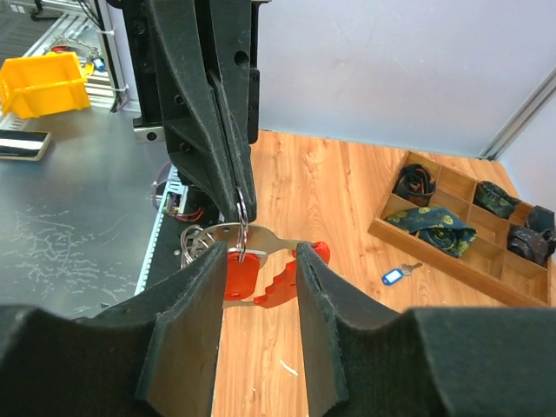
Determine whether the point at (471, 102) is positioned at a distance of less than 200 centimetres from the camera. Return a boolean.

true

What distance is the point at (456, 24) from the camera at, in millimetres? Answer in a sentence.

The point at (456, 24) appears at a camera distance of 706 millimetres.

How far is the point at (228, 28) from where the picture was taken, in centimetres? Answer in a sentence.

The depth of the point at (228, 28) is 16.5 centimetres.

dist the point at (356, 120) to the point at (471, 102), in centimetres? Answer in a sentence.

In the real scene, the point at (356, 120) and the point at (471, 102) are separated by 28.7 centimetres, point to point.

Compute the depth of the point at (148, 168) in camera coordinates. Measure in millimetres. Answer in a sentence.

The depth of the point at (148, 168) is 727 millimetres.

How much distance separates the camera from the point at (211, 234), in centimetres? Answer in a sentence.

Seen from the camera, the point at (211, 234) lies at a depth of 16.7 centimetres.

